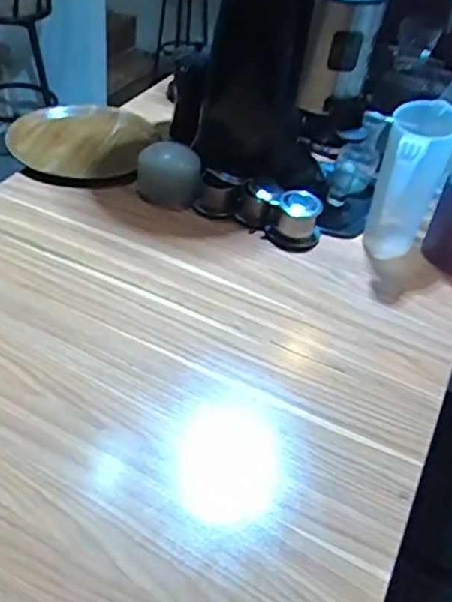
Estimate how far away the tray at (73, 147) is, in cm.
116.6
